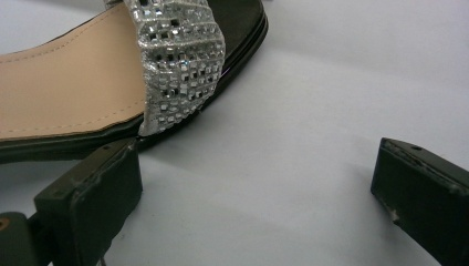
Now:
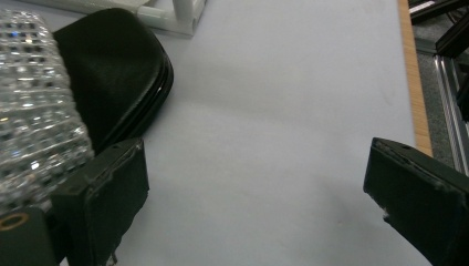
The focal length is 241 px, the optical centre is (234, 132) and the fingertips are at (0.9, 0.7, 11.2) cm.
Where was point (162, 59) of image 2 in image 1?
[260, 6]
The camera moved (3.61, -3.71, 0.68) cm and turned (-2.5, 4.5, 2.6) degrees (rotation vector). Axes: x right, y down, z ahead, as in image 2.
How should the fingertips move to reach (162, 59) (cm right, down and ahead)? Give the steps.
Match in image 1: (260, 6)
Lens distortion: small
Corrected for the turn = (260, 6) rotated by (2.5, -4.5, -2.6) degrees = (235, -8)
Shift in x = 235 - 162 = 73 px
Pixels from centre = 235 - 234 = 1 px
Depth = (focal length * move right - pixels from centre * move ahead) / shift = (241 * 3.61 - 1 * 0.68) / 73 = (870.01 - 0.68) / 73 = 869.33 / 73 = 11.9 cm
Right of the camera = (x - centre x) * depth / focal length = (162 - 234) * 11.9 / 241 = -3.6 cm
Down from the camera = (y - centre y) * depth / focal length = (59 - 132) * 11.9 / 241 = -3.6 cm
Offset = (right, down, depth) - fingertips = (-3.6, -3.6, 11.9) - (0.9, 0.7, 11.2) = (-4.5, -4.3, 0.7) cm
If I closed now, would that point be between the fingertips? no
